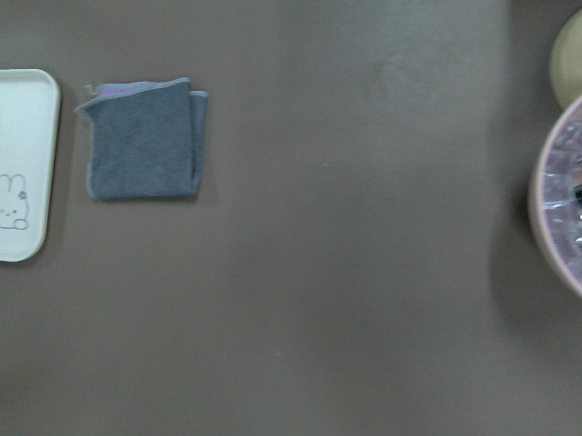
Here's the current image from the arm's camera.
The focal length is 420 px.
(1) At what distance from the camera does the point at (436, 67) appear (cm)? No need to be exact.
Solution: Depth: 41 cm.
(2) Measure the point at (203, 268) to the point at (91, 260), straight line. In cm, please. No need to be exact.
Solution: About 13 cm.
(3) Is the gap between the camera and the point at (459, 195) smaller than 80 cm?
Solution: Yes.
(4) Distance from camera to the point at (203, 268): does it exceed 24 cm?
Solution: Yes.
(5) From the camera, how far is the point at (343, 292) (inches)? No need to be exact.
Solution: Looks like 16 in.
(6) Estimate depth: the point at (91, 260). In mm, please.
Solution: Roughly 454 mm.
